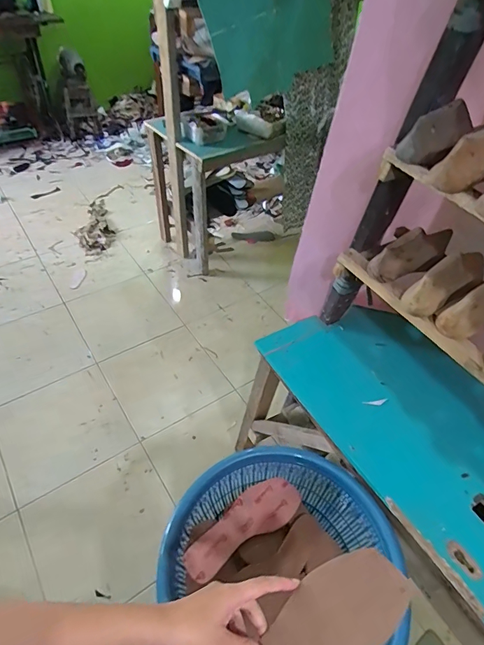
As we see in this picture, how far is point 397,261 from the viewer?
0.680m

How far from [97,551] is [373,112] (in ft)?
4.215

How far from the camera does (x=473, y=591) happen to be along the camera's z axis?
59.8cm

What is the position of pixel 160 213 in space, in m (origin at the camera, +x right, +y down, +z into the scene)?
(-0.416, -0.555, 2.007)

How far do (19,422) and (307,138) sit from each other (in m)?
1.571

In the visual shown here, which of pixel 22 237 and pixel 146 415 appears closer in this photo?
pixel 146 415

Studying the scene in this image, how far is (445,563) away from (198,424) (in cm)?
90.1

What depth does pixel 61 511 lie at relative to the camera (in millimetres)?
1180

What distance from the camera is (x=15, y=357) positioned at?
60.37 inches

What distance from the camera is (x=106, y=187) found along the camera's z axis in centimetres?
235.8

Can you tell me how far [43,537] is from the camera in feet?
3.695

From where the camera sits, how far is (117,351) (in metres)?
1.584

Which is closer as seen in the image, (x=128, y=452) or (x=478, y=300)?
(x=478, y=300)

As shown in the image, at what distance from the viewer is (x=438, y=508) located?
2.259ft

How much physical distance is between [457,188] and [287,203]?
4.759 feet

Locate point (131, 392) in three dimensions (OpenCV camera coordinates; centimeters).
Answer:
(-41.5, 26.0, 147.0)

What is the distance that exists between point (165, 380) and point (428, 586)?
101.5 cm

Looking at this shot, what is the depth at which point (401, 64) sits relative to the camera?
1.973 feet

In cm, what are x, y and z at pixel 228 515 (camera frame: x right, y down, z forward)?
(-2.5, 35.0, 71.3)

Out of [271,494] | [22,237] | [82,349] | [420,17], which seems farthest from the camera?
[22,237]

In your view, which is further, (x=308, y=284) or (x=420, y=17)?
(x=308, y=284)

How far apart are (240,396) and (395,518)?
0.820 meters

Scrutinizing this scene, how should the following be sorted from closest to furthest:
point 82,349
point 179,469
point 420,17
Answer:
point 420,17
point 179,469
point 82,349
